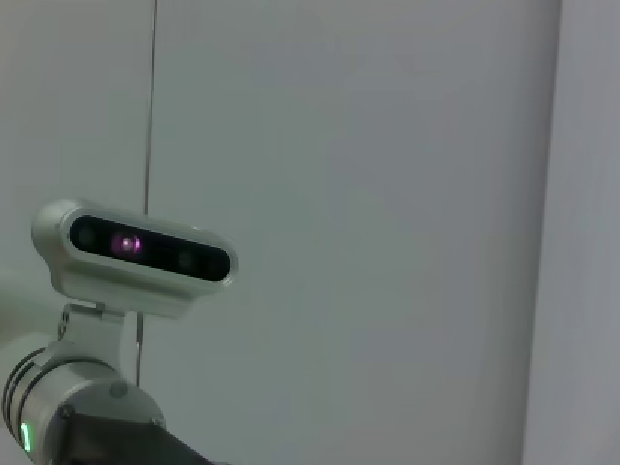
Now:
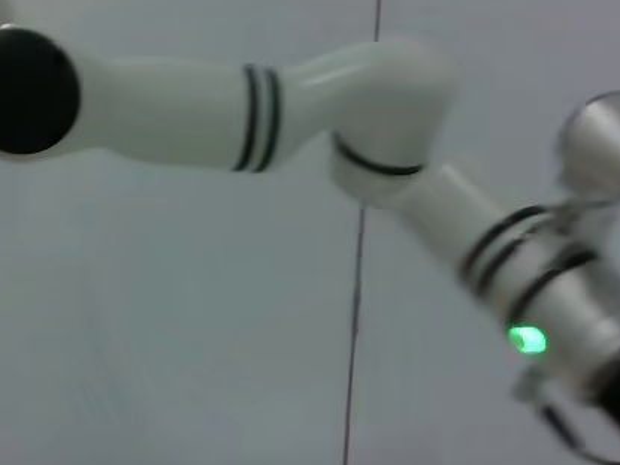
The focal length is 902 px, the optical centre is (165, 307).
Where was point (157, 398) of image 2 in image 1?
out of view
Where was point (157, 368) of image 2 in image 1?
out of view
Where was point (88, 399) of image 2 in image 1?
out of view
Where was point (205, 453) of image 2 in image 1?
out of view
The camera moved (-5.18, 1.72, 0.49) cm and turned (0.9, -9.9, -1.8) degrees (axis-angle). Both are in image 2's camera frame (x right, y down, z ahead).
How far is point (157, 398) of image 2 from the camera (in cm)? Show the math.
Same point in image 1: out of view, so can't triangulate
Depth by eye ≈ 79.3 cm
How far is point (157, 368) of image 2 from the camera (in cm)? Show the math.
Same point in image 1: out of view, so can't triangulate
Depth by eye ≈ 78.8 cm
